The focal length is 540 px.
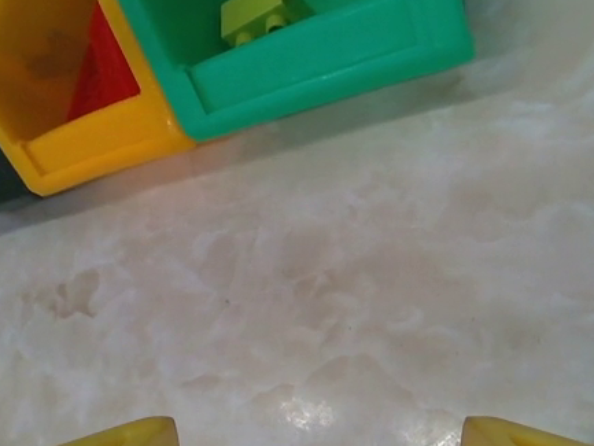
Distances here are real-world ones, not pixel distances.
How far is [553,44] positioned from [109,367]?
233 mm

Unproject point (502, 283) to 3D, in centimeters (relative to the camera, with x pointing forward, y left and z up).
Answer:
(16.2, -6.3, -1.8)

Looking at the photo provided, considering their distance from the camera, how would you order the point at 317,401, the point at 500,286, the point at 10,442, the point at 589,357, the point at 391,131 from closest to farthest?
1. the point at 589,357
2. the point at 500,286
3. the point at 317,401
4. the point at 391,131
5. the point at 10,442

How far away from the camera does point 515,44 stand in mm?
189

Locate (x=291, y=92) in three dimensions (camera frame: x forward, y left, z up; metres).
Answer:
(0.196, 0.002, 0.047)

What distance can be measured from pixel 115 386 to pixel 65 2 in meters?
0.219

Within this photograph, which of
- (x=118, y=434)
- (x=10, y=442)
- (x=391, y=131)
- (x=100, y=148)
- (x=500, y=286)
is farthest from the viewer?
(x=10, y=442)

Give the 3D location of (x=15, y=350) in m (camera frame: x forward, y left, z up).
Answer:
(0.314, 0.163, -0.074)

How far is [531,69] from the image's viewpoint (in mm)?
181

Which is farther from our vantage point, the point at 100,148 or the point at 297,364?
the point at 100,148

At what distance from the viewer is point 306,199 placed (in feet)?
0.726

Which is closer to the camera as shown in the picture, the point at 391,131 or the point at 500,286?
the point at 500,286

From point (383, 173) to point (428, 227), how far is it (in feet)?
0.100

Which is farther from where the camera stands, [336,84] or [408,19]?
[336,84]

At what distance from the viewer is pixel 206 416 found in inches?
8.41

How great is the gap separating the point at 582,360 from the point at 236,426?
0.124 m

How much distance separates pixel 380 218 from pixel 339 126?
1.91 inches

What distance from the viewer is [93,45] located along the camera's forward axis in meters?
0.298

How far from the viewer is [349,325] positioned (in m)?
0.189

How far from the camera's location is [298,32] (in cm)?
18.6

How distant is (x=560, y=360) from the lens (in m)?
0.145

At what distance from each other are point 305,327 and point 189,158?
120mm

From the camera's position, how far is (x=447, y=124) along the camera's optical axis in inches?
7.63
